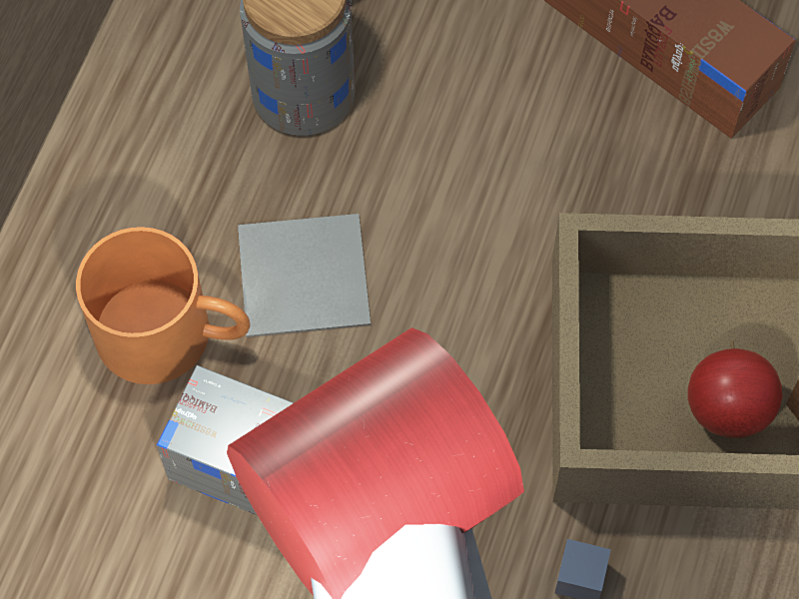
What depth would a depth sensor at the camera report for the point at x=93, y=352 in m? Just the number. 1.4
distance camera the point at x=223, y=480
Answer in m. Just the number. 1.4
Guess how far the tile near x=304, y=275 is from the lens. Answer in m. Just the number. 1.5
